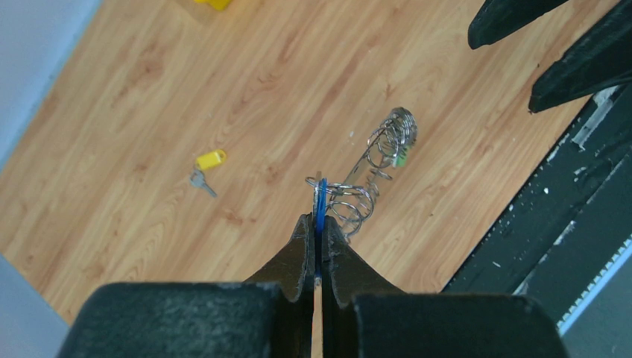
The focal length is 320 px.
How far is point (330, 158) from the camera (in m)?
0.445
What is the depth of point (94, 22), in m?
0.548
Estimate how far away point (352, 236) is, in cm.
43.4
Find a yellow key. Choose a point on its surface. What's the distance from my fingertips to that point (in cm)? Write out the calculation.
Where the fingertips would meet: pixel (318, 219), depth ≈ 14.9 cm
Yellow key: pixel (214, 158), depth ≈ 47.7 cm
Forward = object depth - fingertip depth = 47.7 - 14.9 = 32.8 cm
Right of the fingertips ≈ -15.8 cm
Down from the fingertips ≈ -5.2 cm
Straight-line distance = √(forward² + right² + down²) = √(32.8² + (-15.8)² + (-5.2)²) = 36.8 cm
